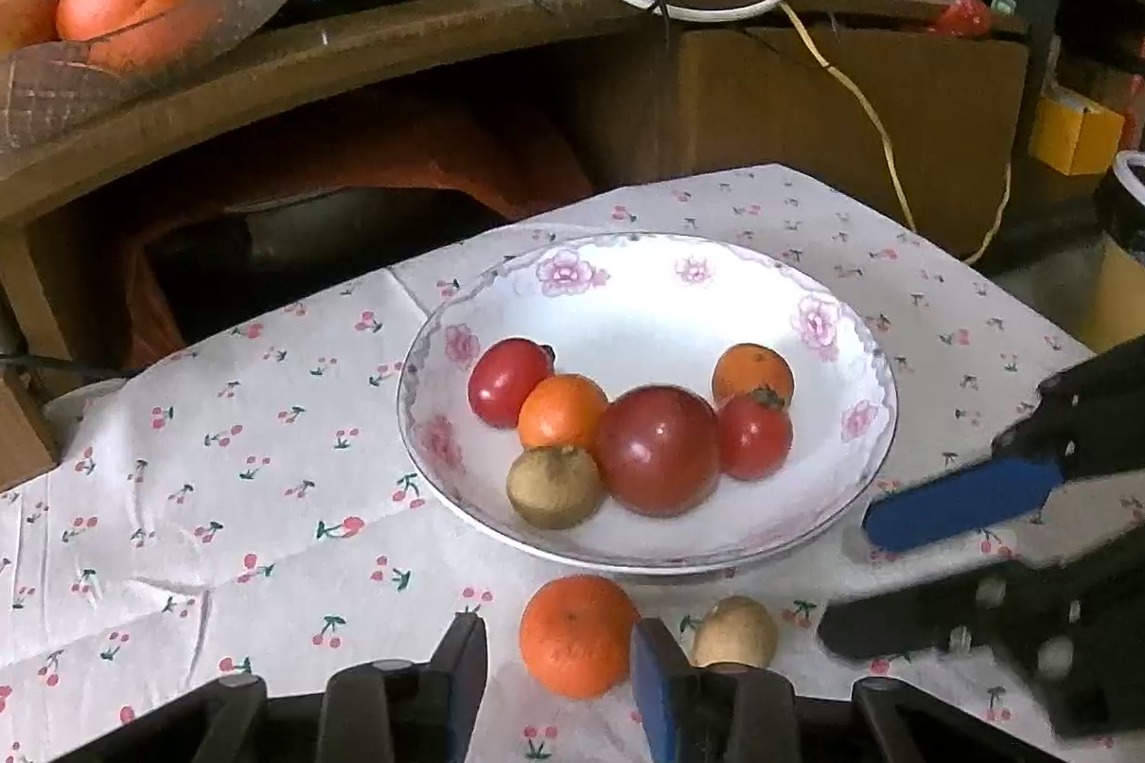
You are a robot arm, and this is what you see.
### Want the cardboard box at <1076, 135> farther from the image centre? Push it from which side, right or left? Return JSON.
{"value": "left"}

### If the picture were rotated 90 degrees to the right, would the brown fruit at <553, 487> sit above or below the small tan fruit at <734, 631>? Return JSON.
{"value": "above"}

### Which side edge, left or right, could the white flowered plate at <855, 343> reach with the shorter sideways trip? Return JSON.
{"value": "right"}

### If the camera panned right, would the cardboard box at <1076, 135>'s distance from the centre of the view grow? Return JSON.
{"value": "no"}

